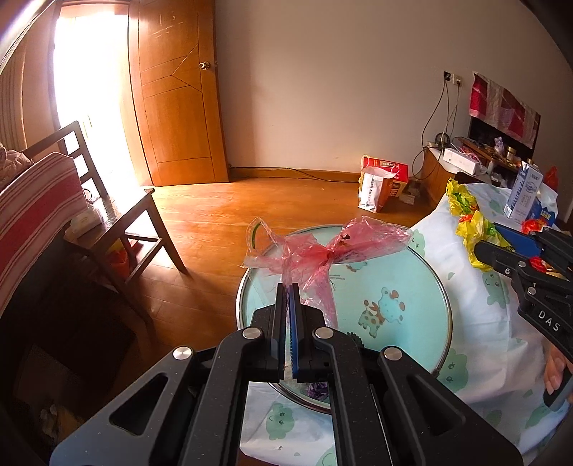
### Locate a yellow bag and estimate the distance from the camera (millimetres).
[473, 229], 137mm

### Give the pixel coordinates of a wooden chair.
[118, 215]

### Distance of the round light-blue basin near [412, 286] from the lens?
244mm

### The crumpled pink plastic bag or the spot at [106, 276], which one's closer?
the crumpled pink plastic bag

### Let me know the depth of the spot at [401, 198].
1498mm

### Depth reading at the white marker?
There isn't a white marker in this view.

